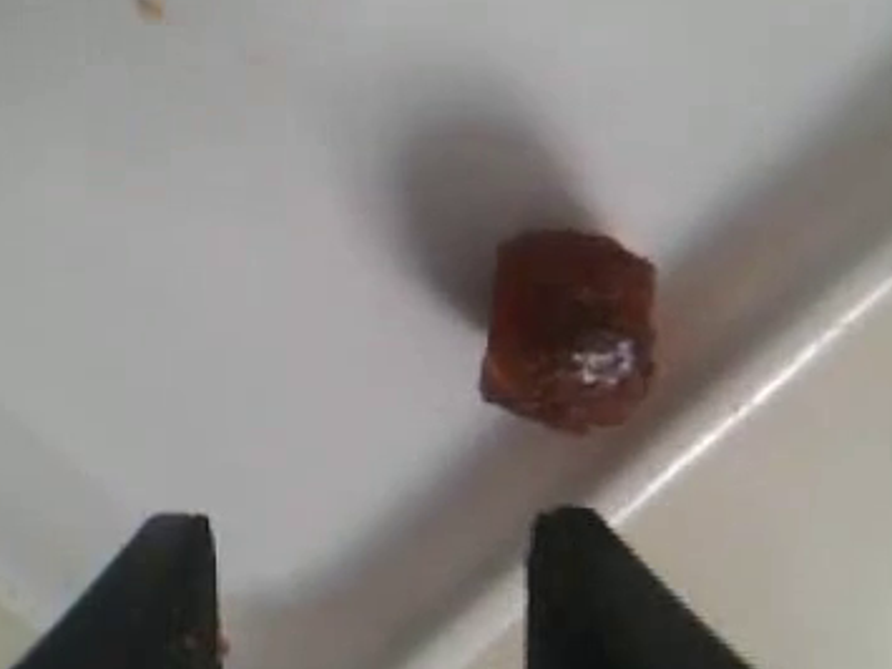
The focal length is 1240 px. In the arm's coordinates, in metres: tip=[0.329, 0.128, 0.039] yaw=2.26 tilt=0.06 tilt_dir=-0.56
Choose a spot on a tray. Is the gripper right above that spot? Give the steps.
Tray: pixel (74, 86)
Spot straight below the gripper: (391, 361)
Offset right in the image ≈ -0.041 m
Offset up in the image ≈ 0.037 m
Image right, in the arm's axes = (cos(yaw), sin(yaw)) = (cos(2.26), sin(2.26)) = (-0.636, 0.772)
Image up, in the arm's axes = (-sin(yaw), cos(yaw)) = (-0.772, -0.636)
Move = offset right × image right + offset up × image up = -0.041 × (-0.636, 0.772) + 0.037 × (-0.772, -0.636) = (-0.002, -0.055) m
Target = tip + move = (0.329, 0.128) + (-0.002, -0.055) = (0.327, 0.073) m
Length of the move = √((-0.002)² + (-0.055)²) = 0.055 m
Lined up (within 0.02 m)? 0.055 ≥ 0.02, so no
